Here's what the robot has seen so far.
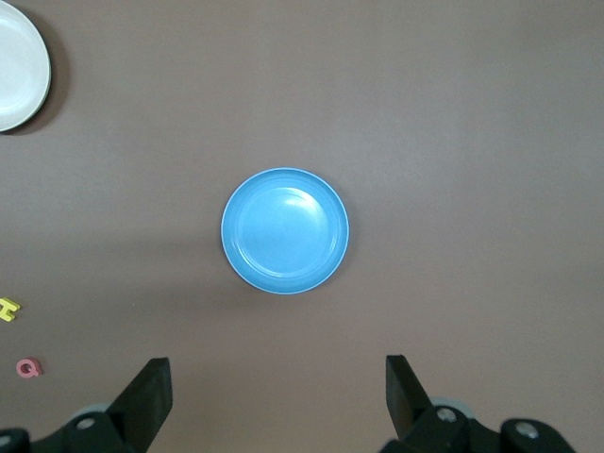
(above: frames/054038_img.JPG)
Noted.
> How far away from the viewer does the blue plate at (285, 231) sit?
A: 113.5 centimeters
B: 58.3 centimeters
B
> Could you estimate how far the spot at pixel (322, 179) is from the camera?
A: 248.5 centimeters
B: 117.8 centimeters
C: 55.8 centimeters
C
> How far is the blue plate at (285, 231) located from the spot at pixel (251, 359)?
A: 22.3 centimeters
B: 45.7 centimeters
A
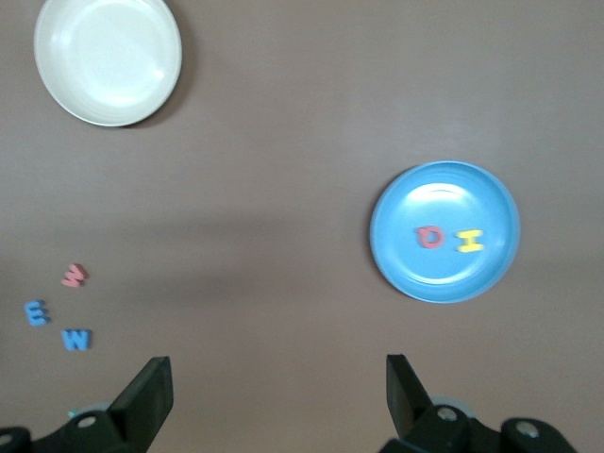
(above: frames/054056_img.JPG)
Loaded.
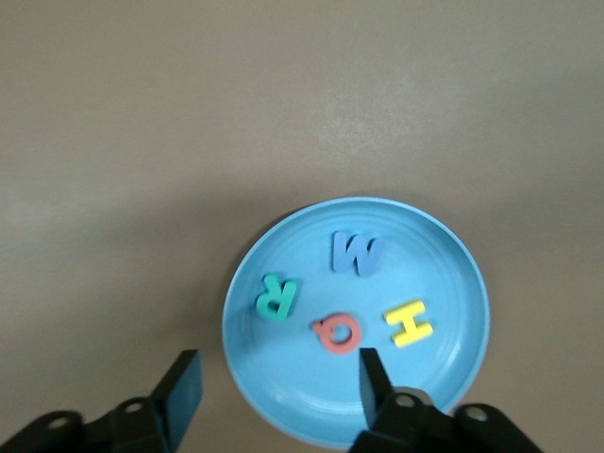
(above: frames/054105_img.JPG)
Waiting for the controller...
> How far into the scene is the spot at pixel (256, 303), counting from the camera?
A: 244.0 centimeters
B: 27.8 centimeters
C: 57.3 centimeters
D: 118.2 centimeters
B
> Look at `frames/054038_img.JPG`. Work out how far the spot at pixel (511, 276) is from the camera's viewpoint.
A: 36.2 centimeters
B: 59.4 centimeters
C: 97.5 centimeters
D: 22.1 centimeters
B
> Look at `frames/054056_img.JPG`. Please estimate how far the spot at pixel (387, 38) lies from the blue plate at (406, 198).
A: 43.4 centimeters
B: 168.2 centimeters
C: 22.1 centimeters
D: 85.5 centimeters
C
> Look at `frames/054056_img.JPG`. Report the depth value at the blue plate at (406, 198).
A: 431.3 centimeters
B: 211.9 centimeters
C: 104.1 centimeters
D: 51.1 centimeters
D
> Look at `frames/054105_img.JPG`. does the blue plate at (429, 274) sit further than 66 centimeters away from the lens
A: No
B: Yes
A
